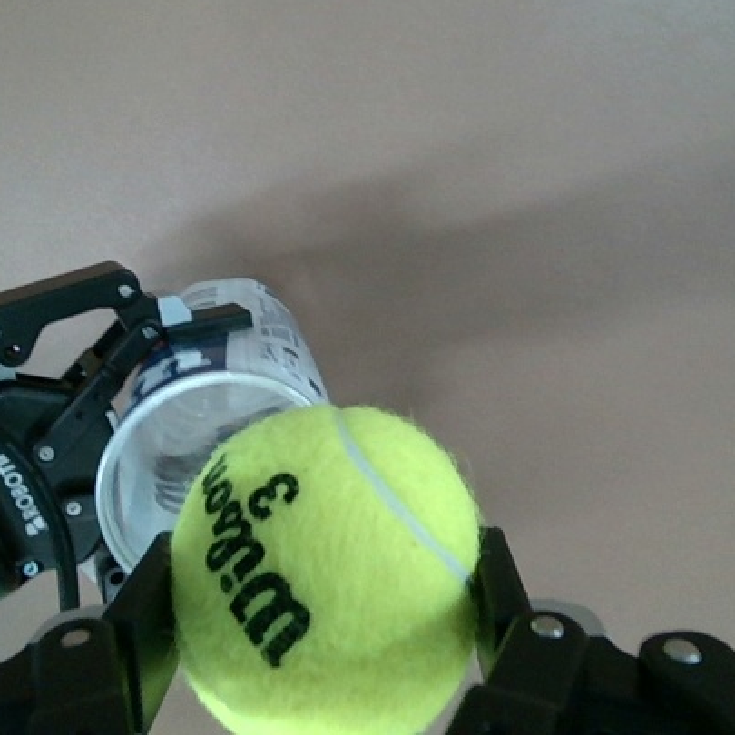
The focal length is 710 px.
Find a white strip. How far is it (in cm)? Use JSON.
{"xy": [358, 458], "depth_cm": 13.5}
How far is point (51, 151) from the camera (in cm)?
43.1
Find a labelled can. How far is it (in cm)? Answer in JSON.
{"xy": [200, 391], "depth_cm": 22.9}
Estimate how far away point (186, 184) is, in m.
0.420
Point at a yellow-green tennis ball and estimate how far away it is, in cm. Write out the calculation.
Location: (325, 552)
Edge pixels: (173, 570), (472, 570)
Apparent size = 472 - 173 = 299 px
True size ≈ 5.6 cm
Depth = focal length * true size / apparent size = 710 * 5.6 / 299 = 13.3 cm
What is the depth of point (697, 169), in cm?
36.4
